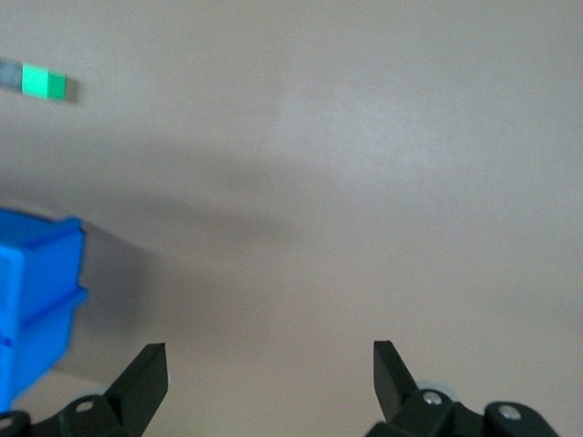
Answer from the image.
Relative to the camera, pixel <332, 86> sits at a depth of 49 cm.
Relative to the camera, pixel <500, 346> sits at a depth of 56 cm.
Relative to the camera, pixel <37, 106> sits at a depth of 52 cm.
